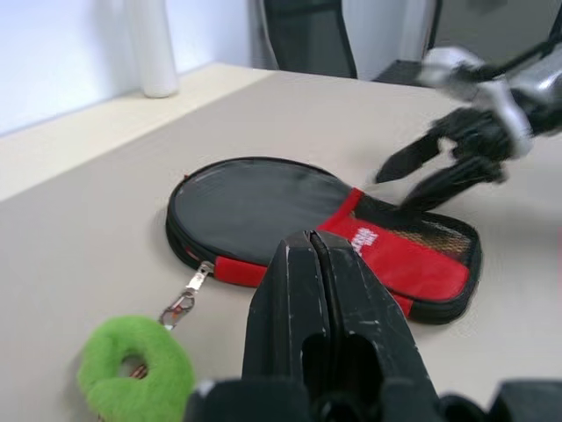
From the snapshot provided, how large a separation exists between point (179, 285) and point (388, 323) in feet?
0.747

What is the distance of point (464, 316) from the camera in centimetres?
23.9

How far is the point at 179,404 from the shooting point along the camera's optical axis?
188 mm

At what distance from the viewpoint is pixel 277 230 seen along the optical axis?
0.298m

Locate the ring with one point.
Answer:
[135, 370]

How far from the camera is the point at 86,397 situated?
0.192 meters

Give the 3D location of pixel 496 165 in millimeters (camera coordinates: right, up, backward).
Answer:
(171, 37, -271)

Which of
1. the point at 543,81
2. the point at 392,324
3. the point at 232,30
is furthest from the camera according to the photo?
the point at 232,30

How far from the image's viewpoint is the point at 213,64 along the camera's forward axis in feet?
2.833

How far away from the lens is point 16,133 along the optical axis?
535 mm

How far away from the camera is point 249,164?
15.20 inches

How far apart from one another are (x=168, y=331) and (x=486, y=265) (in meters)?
0.249

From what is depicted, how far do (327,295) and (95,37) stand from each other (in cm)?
72.5

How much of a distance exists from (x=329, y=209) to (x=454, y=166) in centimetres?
11.1

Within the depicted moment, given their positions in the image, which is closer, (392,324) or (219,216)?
(392,324)

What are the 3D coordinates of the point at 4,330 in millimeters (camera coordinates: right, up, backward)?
(-192, -82, -236)

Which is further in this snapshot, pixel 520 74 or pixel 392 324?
pixel 520 74

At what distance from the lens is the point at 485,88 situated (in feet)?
0.886
